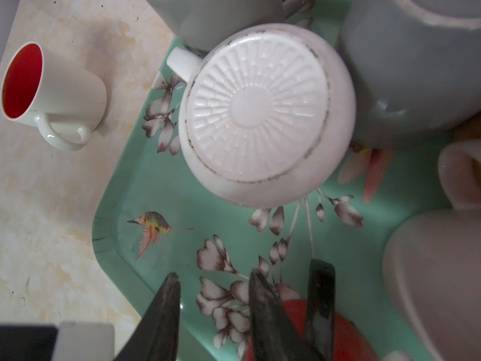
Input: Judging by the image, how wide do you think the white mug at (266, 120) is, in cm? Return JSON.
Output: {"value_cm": 8.7}
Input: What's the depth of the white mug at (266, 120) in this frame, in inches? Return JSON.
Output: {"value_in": 4.1}
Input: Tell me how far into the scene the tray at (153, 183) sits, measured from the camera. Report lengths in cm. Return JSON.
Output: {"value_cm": 24.1}
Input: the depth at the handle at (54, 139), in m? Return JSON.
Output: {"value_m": 0.239}
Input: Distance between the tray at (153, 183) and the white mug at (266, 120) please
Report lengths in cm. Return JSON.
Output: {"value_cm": 16.9}
